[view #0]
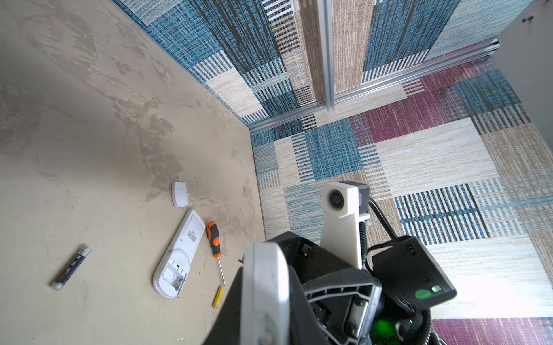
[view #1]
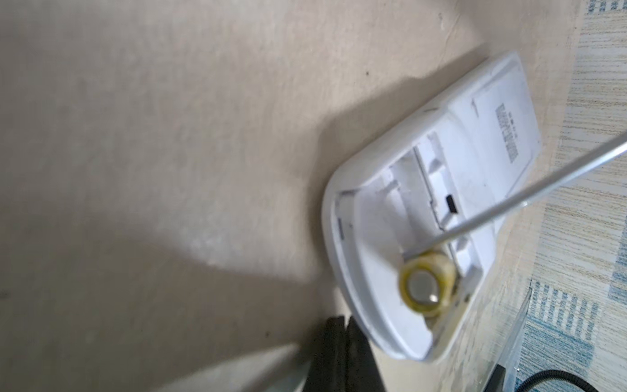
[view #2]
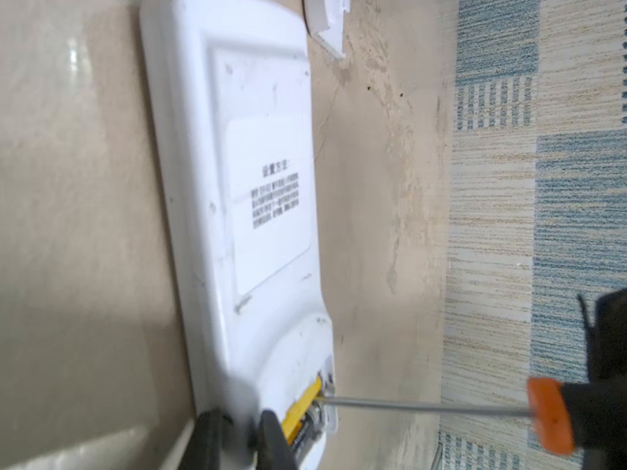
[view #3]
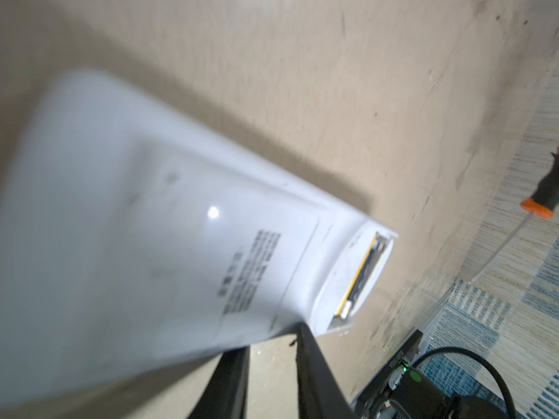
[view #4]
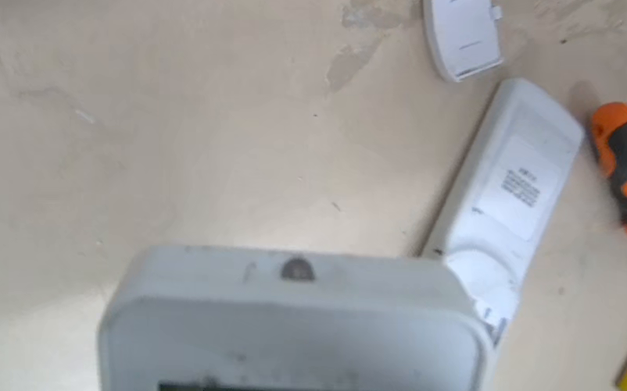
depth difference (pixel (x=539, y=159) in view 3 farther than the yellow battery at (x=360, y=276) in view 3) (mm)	333
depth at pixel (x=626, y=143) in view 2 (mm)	552
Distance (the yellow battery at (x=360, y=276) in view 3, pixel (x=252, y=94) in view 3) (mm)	91
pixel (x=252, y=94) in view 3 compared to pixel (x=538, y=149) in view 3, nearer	pixel (x=252, y=94) in view 3
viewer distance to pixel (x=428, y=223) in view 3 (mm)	225
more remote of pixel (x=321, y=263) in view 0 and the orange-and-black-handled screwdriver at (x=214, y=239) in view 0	orange-and-black-handled screwdriver at (x=214, y=239) in view 0
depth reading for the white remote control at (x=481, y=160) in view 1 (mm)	110
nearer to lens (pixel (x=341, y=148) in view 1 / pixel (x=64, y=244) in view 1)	pixel (x=64, y=244) in view 1
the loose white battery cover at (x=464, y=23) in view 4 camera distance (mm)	263
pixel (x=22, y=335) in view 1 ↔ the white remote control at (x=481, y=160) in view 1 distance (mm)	125
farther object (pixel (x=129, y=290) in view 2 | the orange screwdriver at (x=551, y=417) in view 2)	orange screwdriver at (x=551, y=417) in view 2
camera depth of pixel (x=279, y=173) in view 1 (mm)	71
